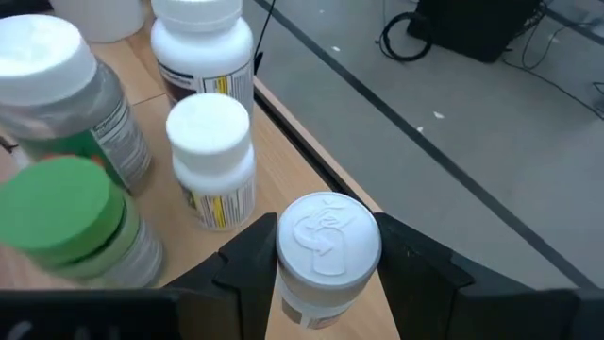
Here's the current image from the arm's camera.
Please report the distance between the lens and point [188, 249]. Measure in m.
0.217 m
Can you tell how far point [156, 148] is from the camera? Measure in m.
0.259 m
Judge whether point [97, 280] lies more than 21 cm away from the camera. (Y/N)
N
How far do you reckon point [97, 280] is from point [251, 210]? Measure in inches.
4.2 in
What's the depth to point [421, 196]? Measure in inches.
50.7 in
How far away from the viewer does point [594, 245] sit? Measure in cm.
124.4 cm
